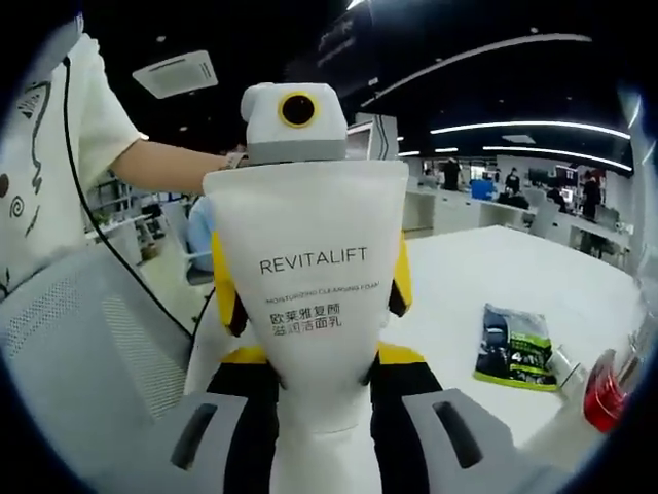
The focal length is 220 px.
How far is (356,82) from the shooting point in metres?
0.456

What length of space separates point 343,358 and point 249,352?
4.5 cm

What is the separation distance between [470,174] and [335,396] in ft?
18.460

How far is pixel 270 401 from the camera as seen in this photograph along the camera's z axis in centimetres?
6.7

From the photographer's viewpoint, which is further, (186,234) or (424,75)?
(424,75)

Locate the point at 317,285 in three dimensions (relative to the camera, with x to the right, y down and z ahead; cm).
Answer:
(-0.2, 1.1, 6.4)

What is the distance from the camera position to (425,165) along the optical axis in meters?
4.608

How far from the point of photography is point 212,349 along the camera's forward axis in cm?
22.9

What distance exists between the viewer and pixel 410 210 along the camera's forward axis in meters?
3.503

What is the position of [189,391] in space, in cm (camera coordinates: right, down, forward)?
(-14.2, 15.1, 15.8)

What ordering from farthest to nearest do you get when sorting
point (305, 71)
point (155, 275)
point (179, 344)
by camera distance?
point (155, 275) → point (305, 71) → point (179, 344)

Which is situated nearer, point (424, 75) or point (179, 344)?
point (179, 344)

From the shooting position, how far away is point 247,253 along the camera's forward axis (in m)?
0.058

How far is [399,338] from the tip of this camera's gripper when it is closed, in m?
0.152

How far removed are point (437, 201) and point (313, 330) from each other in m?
3.008

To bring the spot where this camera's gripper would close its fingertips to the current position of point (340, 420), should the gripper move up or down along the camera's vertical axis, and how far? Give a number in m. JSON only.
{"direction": "down", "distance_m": 0.039}

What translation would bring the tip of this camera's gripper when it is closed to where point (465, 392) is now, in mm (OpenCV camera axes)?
(125, 86, 16)

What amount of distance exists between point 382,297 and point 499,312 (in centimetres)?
31.2

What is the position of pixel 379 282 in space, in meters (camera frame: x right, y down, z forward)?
(0.018, 0.011, 0.069)

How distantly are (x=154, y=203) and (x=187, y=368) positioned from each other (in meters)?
5.435

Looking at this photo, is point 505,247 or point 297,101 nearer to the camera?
point 297,101

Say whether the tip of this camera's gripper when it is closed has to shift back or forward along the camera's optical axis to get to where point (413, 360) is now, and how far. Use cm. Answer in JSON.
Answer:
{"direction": "back", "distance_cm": 4.6}

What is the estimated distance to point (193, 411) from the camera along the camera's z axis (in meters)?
0.045

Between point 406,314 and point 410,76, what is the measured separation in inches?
151.09

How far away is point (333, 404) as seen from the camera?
0.279 feet

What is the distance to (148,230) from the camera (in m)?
3.443

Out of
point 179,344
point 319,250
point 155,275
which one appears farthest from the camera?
point 155,275
